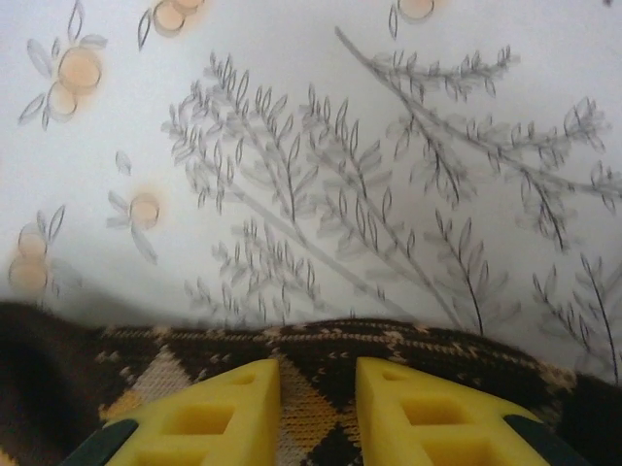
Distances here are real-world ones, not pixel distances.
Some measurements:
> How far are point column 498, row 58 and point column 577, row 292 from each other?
6.0 centimeters.
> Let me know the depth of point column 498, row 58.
9.0 centimeters.
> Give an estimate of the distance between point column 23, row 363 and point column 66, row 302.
1.8 centimeters.
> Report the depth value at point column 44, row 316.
10.9 centimeters.
